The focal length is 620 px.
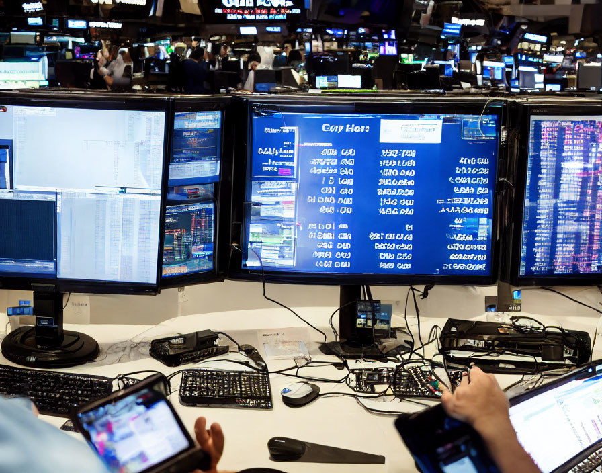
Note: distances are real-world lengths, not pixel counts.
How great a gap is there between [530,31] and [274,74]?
11779mm

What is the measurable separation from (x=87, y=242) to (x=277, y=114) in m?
0.59

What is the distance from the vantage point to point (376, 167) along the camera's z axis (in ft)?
5.37

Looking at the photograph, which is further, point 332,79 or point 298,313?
point 332,79

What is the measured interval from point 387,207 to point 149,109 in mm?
666

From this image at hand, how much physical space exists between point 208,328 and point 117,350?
0.28 m

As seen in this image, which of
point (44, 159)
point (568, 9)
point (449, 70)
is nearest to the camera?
point (44, 159)

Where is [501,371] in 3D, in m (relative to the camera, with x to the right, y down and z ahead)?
(0.54, 0.36, 1.65)

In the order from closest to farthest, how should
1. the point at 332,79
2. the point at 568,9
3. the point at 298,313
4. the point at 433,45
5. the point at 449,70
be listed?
the point at 298,313
the point at 332,79
the point at 449,70
the point at 433,45
the point at 568,9

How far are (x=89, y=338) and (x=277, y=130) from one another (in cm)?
79

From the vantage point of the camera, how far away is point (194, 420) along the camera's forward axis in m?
1.37

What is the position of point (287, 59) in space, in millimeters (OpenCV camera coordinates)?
(-214, -2897, 10078)

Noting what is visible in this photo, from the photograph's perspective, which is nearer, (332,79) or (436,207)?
(436,207)

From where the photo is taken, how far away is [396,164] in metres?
1.63

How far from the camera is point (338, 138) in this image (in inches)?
64.0

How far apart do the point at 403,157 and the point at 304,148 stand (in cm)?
26

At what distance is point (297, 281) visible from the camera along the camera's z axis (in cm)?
170

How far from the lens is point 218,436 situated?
1058 millimetres

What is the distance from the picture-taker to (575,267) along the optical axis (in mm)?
1711

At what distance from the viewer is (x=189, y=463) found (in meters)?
1.04

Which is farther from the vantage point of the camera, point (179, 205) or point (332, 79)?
point (332, 79)

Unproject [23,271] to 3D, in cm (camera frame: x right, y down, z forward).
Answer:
(-72, 9, 160)

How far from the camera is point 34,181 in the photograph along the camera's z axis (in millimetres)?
1556
